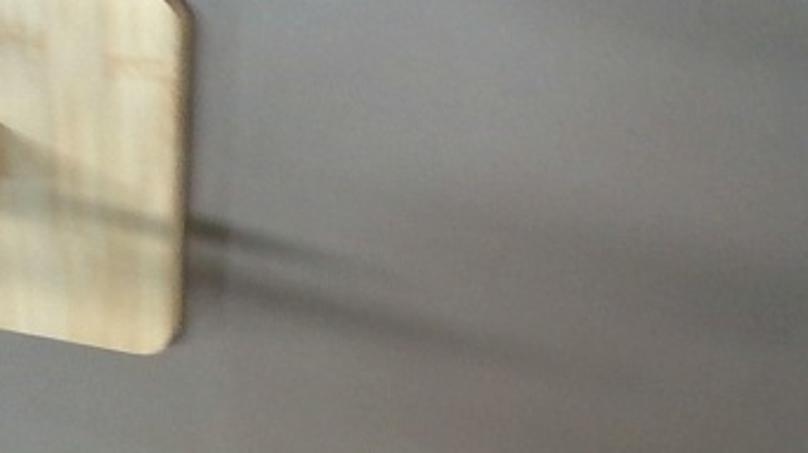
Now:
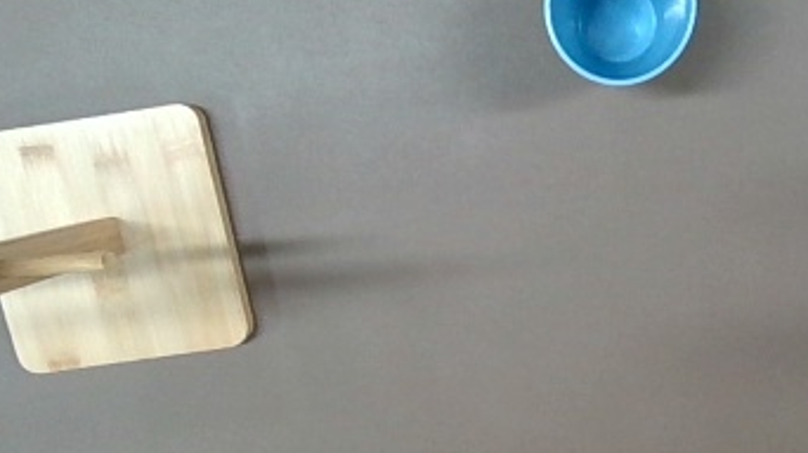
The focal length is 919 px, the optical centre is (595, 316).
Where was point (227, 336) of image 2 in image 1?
[135, 338]
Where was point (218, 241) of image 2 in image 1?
[157, 211]
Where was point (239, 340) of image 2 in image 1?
[151, 349]
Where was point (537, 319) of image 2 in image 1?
[577, 443]
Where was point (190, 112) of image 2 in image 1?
[167, 10]
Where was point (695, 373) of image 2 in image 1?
out of view
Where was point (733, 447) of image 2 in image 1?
out of view
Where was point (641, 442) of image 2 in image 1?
out of view
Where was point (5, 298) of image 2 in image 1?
out of view
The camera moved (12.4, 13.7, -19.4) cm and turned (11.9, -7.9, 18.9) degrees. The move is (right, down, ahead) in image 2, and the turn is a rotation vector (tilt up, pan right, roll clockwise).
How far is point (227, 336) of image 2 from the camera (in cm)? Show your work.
In image 1: (135, 338)
Lens distortion: small
Without the rotation = (135, 338) rotated by (-11.9, 7.9, -18.9) degrees = (329, 650)
Parallax in y = 650 - 336 = 314 px
Pixels from centre = 650 - 316 = 334 px
Depth = (focal length · move down - pixels from centre · move ahead) / parallax = (919 · 13.7 - 334 · (-19.4)) / 314 = (12590.3 - (-6479.6)) / 314 = 19069.9 / 314 = 60.7 cm
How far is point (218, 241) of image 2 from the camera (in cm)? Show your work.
In image 1: (157, 211)
Lens distortion: small
Without the rotation = (157, 211) rotated by (-11.9, 7.9, -18.9) degrees = (318, 522)
Parallax in y = 522 - 241 = 281 px
Pixels from centre = 522 - 316 = 206 px
Depth = (focal length · move down - pixels from centre · move ahead) / parallax = (919 · 13.7 - 206 · (-19.4)) / 281 = (12590.3 - (-3996.4)) / 281 = 16586.7 / 281 = 59.0 cm
